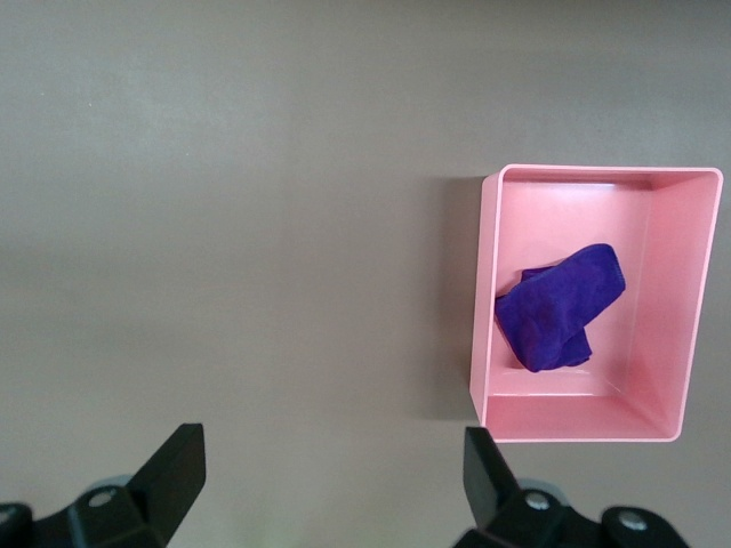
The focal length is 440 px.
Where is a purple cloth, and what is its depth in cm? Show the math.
Pixel: (544, 313)
Edge pixels: (505, 335), (624, 289)
Size in pixels = sqrt((624 - 505)^2 + (335 - 289)^2) = 128 px
Real size: about 16.4 cm
Distance = focal length * real size / size in pixels = 440 * 16.4 / 128 = 56.4 cm
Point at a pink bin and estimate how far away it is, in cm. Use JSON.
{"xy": [544, 211], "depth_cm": 57.2}
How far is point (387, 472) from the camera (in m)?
0.64
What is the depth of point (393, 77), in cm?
53.6
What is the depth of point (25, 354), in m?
0.60
